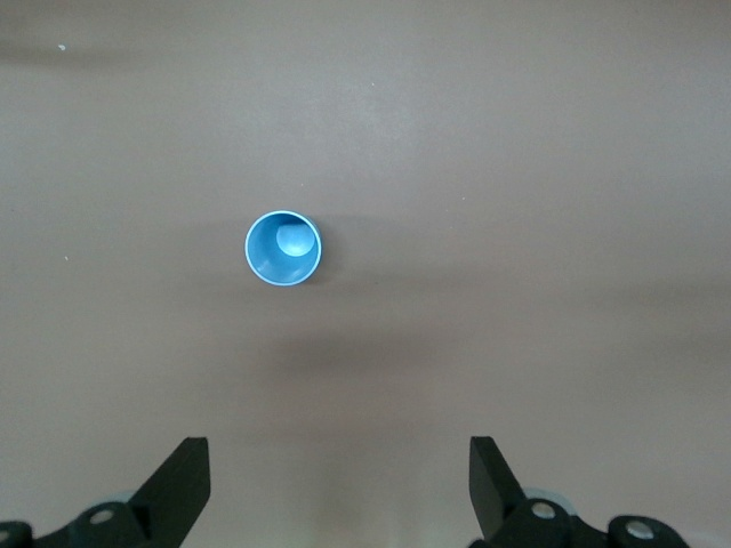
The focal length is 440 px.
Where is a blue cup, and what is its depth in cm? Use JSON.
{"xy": [282, 248], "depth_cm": 55.5}
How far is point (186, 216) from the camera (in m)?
0.545
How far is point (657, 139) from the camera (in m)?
0.543
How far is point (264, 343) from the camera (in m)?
0.587
